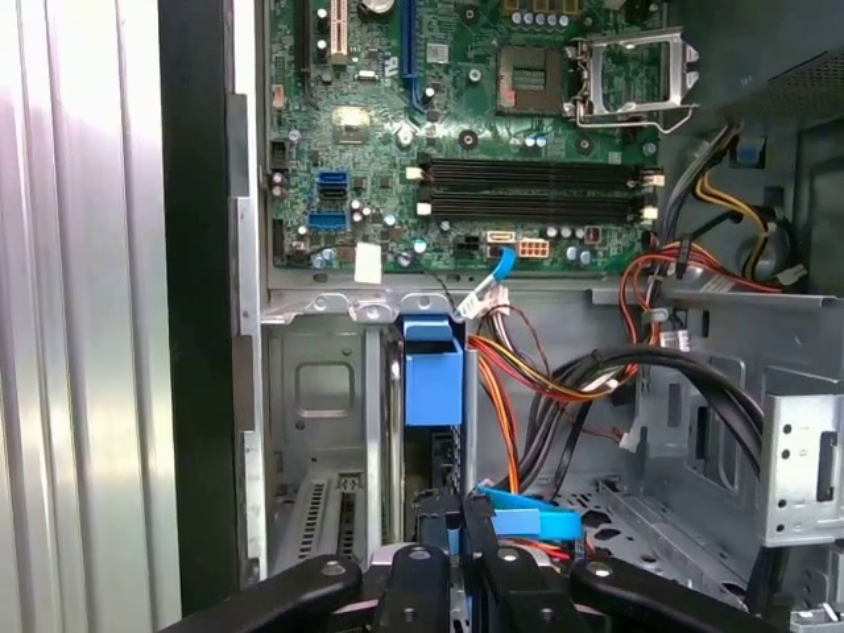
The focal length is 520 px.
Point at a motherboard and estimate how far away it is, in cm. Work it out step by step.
Position in the image: (426, 139)
Edge pixels: (268, 132), (659, 137)
Span in pixels = √((659 − 268)² + (137 − 132)²) = 391 px
Physical span ≈ 25.0 cm
Distance = focal length × physical span ÷ span in pixels = 520 × 25.0 ÷ 391 = 33.2 cm
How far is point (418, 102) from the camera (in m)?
0.322
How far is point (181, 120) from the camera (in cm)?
16.0
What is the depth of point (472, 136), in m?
0.327
